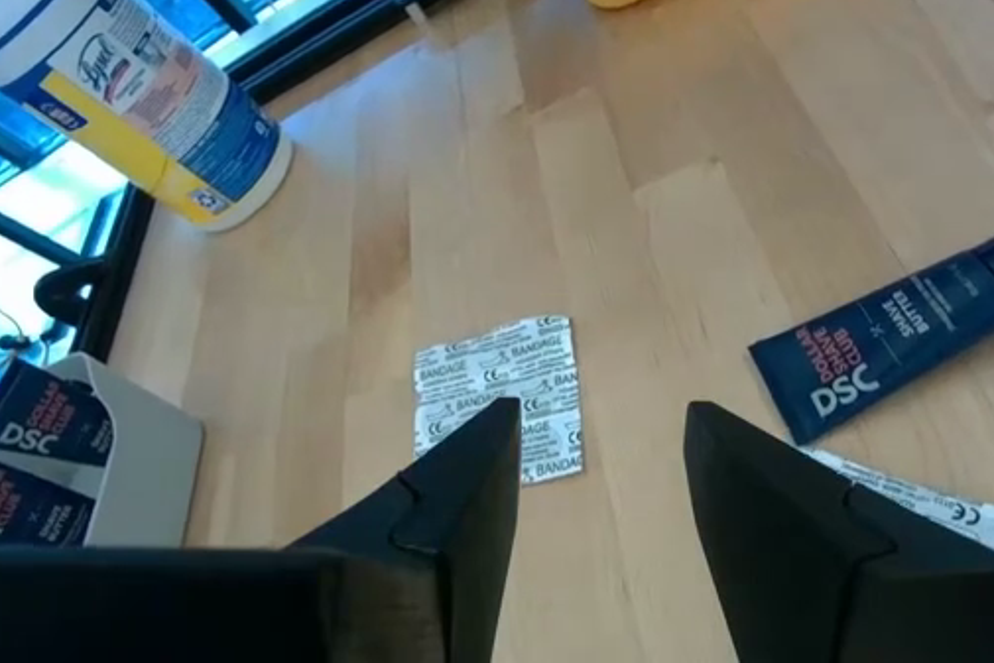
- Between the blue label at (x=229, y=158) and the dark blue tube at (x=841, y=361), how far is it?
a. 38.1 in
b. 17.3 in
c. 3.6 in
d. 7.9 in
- b. 17.3 in
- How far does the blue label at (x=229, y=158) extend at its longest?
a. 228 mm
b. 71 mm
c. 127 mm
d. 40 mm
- b. 71 mm
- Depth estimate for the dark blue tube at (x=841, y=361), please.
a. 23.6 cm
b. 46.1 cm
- a. 23.6 cm
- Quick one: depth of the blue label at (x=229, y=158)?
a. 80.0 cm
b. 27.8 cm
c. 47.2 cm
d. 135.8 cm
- c. 47.2 cm
